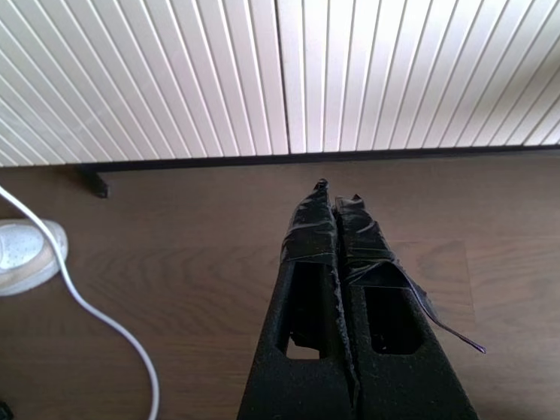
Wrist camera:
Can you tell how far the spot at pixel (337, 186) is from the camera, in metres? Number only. 0.784
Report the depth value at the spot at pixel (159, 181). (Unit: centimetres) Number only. 80.2
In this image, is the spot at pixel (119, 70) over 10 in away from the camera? Yes.
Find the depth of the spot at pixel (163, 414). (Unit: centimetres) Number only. 66.1
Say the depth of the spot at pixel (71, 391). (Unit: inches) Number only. 26.9
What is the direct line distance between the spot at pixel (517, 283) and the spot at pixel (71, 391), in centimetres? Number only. 65.6
